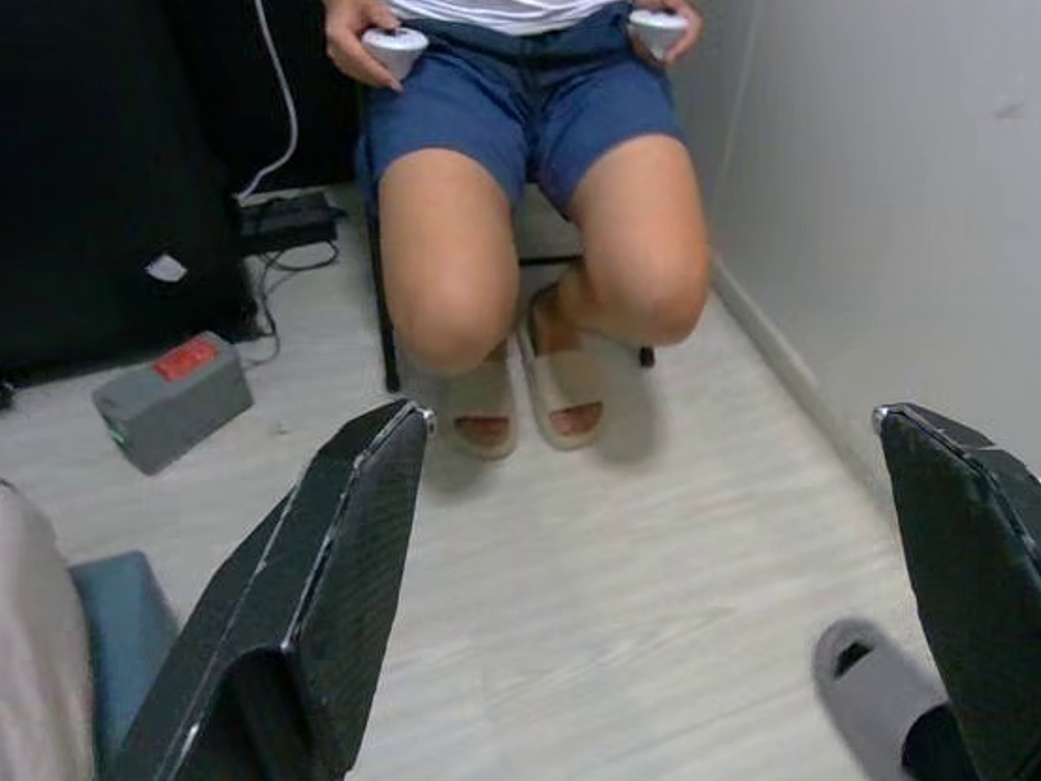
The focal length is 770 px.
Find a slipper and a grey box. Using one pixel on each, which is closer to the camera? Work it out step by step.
Slipper: pixel (876, 691), depth ≈ 86.4 cm
Grey box: pixel (170, 403), depth ≈ 98.9 cm
Comparison: 86.4 < 98.9
Closer: slipper
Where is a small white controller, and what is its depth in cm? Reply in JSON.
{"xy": [659, 27], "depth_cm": 87.0}
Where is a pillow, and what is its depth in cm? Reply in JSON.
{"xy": [44, 635], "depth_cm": 53.6}
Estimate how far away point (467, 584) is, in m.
0.958
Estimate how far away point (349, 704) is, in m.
0.079
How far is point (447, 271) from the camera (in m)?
0.762
